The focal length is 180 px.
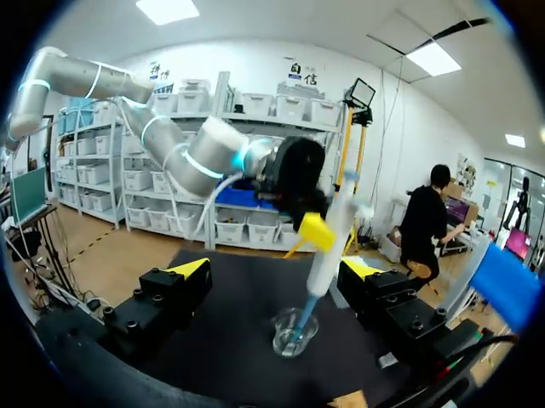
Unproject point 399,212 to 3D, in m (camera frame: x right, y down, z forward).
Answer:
(1.730, 0.193, 2.083)

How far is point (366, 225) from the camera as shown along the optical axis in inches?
94.32

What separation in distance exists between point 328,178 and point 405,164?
1414 mm

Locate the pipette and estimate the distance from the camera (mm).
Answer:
(327, 270), 180 mm

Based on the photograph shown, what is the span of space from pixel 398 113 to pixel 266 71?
1965 mm

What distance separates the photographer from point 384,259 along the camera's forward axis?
1905mm

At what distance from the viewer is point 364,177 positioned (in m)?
2.182

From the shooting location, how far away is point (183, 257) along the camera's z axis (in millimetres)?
456

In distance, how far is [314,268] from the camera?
0.195 m

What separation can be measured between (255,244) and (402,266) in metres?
1.829

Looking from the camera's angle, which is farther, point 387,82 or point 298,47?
point 387,82

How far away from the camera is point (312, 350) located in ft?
0.775

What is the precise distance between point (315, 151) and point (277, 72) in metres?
2.150

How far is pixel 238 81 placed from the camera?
1.807 meters

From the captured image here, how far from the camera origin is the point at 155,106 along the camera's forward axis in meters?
1.389

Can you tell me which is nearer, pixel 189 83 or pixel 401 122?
pixel 189 83

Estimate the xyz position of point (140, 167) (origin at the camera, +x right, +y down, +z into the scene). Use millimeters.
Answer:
(-1857, -439, 1915)

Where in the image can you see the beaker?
(295, 331)

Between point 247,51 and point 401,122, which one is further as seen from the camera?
point 401,122
